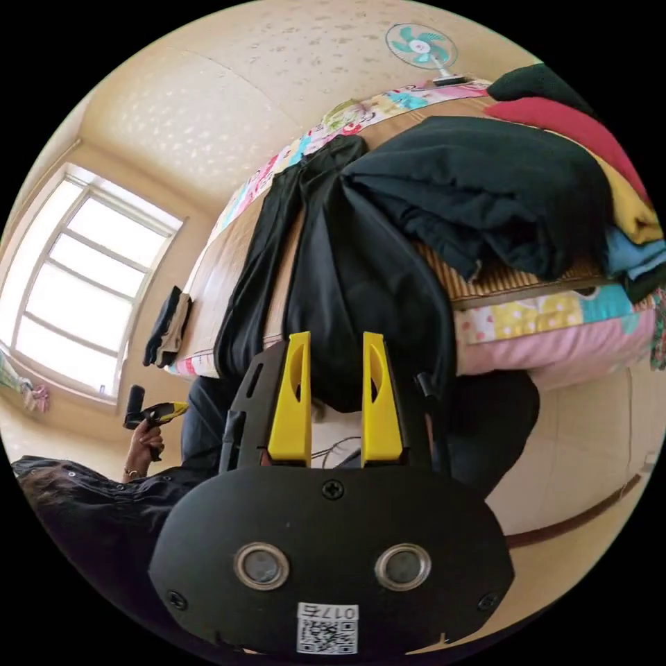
Find the depth of the spot at pixel (262, 265). Answer: 44.9 centimeters
how far is the pants @ (347, 277) from the spot at pixel (286, 228) in real life
Write N/A for anything that's not in the picture. Answer: 32.2 centimeters
Is the spot at pixel (204, 399) more distant from the camera than 69 centimeters? Yes or no? Answer: no
